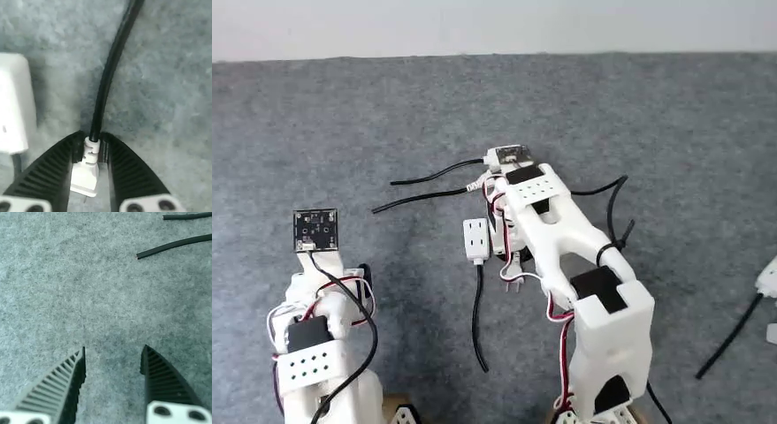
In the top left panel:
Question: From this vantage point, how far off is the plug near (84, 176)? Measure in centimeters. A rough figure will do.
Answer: Its depth is about 13 cm.

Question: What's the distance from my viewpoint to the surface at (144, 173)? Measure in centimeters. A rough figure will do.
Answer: 9 cm or so.

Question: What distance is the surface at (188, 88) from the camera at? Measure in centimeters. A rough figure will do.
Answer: Looks like 11 cm.

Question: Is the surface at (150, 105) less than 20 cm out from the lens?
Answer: yes

